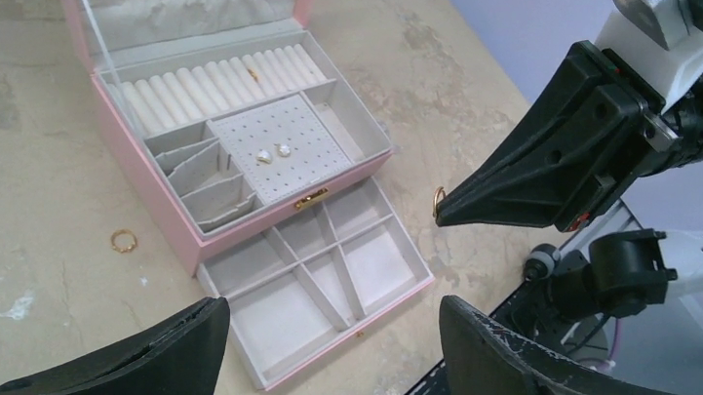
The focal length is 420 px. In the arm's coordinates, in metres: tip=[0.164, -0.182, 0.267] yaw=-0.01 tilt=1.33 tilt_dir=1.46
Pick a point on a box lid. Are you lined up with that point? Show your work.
Box lid: at (116, 23)
Going straight down, the gripper lands at: (222, 391)
Gap right in the image: about -0.138 m
Gap up in the image: about 0.258 m
Image right, in the arm's axes = (cos(yaw), sin(yaw)) = (cos(-0.01), sin(-0.01)) = (1.000, -0.010)
Image up, in the arm's axes = (-sin(yaw), cos(yaw)) = (0.010, 1.000)
Move = gap right * image right + gap up * image up = -0.138 * (1.000, -0.010) + 0.258 * (0.010, 1.000) = (-0.135, 0.259) m
Target = tip + move = (0.164, -0.182) + (-0.135, 0.259) = (0.029, 0.077) m
Length of the move = sqrt((-0.135)^2 + 0.259^2) = 0.292 m
Lined up (within 0.02 m)? 0.292 >= 0.02, so no
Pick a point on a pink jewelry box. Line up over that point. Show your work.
Pink jewelry box: at (249, 142)
Going straight down, the gripper lands at: (222, 391)
Gap right in the image: about -0.017 m (as if seen from straight overhead; perspective puts the point's pixel right of the landing spot)
Gap up in the image: about 0.204 m
Image right, in the arm's axes = (cos(yaw), sin(yaw)) = (cos(-0.01), sin(-0.01)) = (1.000, -0.010)
Image up, in the arm's axes = (-sin(yaw), cos(yaw)) = (0.010, 1.000)
Move = gap right * image right + gap up * image up = -0.017 * (1.000, -0.010) + 0.204 * (0.010, 1.000) = (-0.015, 0.204) m
Target = tip + move = (0.164, -0.182) + (-0.015, 0.204) = (0.149, 0.022) m
Length of the move = sqrt((-0.015)^2 + 0.204^2) = 0.205 m
Lined up already (within 0.02 m)? 0.205 >= 0.02, so no
